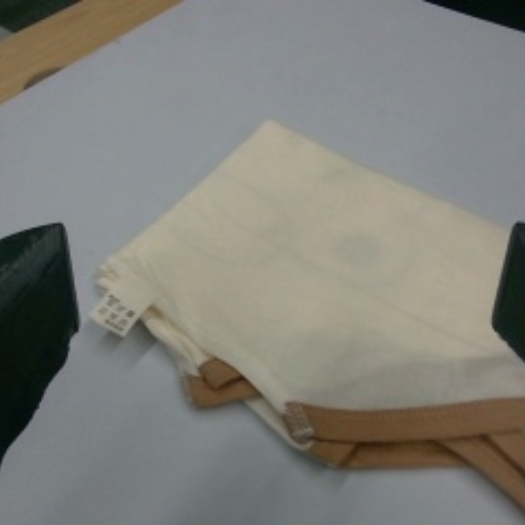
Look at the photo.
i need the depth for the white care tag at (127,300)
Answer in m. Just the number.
0.20
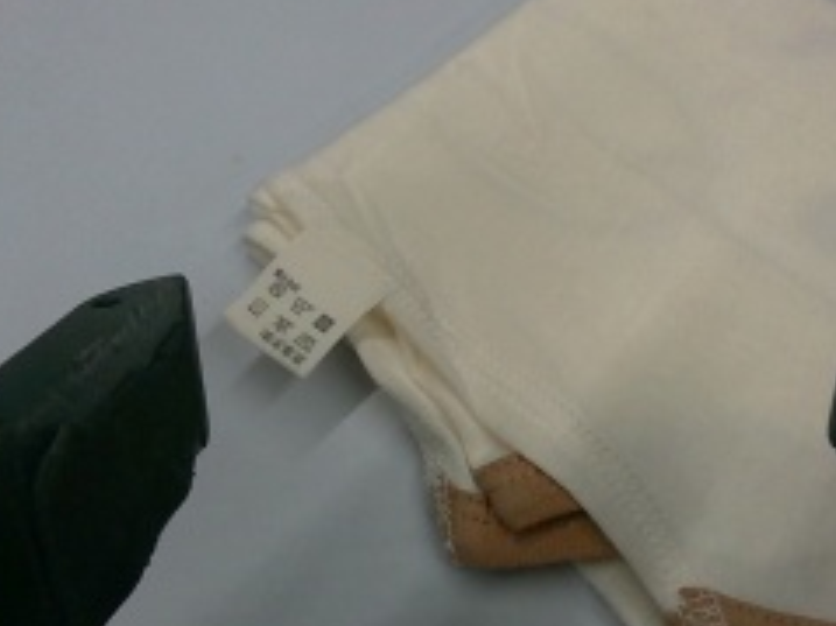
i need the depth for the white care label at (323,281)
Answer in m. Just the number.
0.14
